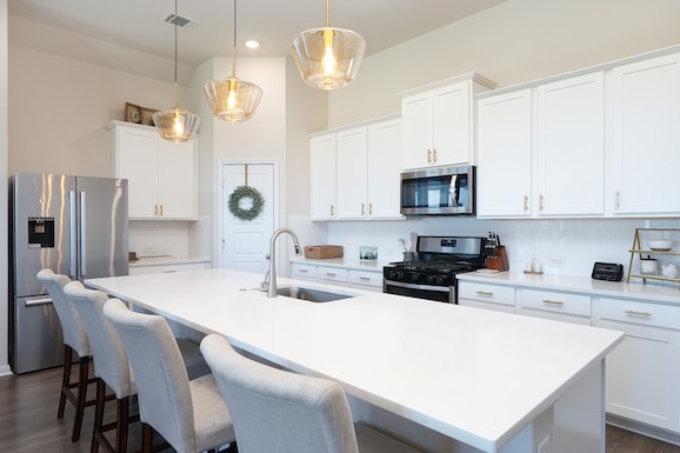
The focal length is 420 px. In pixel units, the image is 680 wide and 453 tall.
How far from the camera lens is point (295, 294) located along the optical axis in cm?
271

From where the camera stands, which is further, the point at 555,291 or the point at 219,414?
the point at 555,291

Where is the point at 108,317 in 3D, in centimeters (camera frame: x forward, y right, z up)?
(147, -82, -32)

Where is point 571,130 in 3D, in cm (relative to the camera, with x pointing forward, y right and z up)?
(306, 168, 70)

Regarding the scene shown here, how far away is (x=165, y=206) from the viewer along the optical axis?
5.05m

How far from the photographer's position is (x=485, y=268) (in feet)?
12.3

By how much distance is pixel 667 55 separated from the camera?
263cm

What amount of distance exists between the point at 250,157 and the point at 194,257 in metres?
1.49

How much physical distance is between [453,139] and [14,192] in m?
3.87

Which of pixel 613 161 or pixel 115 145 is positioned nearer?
pixel 613 161

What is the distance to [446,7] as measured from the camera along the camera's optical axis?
3.93 meters

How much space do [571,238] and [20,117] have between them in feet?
17.9

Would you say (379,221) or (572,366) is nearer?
(572,366)

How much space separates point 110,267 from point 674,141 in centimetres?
469

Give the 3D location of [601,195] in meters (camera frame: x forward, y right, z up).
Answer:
(2.92, 1.81, 0.21)

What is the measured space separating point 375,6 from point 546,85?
5.67ft

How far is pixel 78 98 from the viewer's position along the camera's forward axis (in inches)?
188

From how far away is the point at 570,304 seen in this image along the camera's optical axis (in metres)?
2.81

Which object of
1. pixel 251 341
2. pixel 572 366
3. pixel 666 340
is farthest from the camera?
pixel 666 340

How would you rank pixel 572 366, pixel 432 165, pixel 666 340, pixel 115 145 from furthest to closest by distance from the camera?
1. pixel 115 145
2. pixel 432 165
3. pixel 666 340
4. pixel 572 366

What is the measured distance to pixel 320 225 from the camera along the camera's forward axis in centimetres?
543

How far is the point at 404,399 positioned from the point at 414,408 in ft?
0.15

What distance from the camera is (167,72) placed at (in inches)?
210
